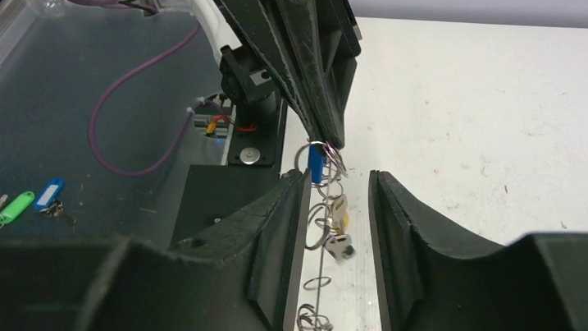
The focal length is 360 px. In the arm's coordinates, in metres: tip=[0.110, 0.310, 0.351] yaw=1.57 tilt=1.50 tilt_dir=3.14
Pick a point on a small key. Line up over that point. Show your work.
Small key: at (341, 253)
Where the gripper would land: (324, 316)
Error right in the picture ≈ 0.019 m
Error up in the picture ≈ 0.074 m
Picture right, in the arm's axes = (cos(yaw), sin(yaw)) = (cos(1.57), sin(1.57)) = (0.001, 1.000)
Picture up, in the arm's axes = (-sin(yaw), cos(yaw)) = (-1.000, 0.001)
Move = error right · picture right + error up · picture up = 0.019 · (0.001, 1.000) + 0.074 · (-1.000, 0.001) = (-0.074, 0.019) m
Target = tip + move = (0.110, 0.310) + (-0.074, 0.019) = (0.036, 0.329) m
Length of the move = √((-0.074)² + 0.019²) = 0.076 m
Lined up before moving (within 0.02 m)? 0.076 ≥ 0.02, so no
